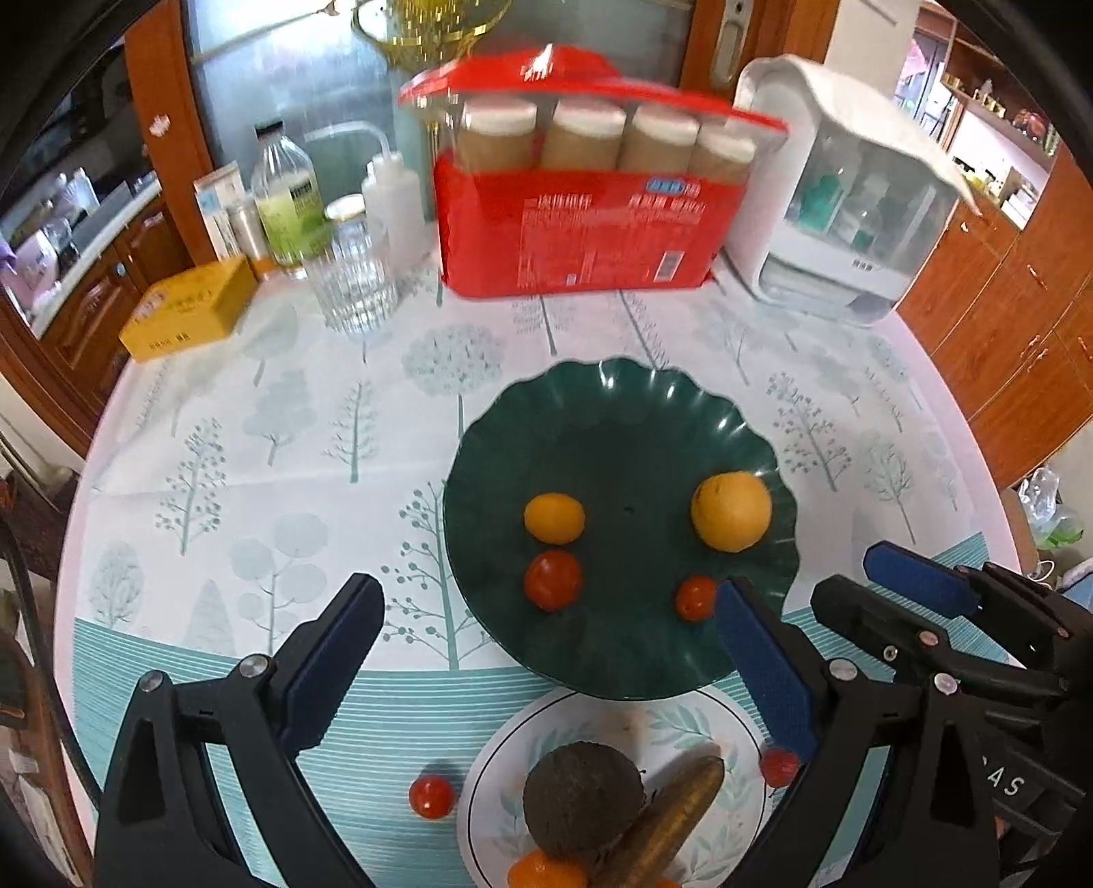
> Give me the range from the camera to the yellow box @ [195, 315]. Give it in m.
0.313 m.
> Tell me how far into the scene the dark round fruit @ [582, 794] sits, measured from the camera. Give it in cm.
15.1 cm.
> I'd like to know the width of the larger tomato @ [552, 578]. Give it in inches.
1.4 in.
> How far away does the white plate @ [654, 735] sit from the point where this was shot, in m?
0.212 m.
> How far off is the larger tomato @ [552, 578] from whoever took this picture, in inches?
9.0 in.
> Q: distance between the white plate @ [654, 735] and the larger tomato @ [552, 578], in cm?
12.1 cm.
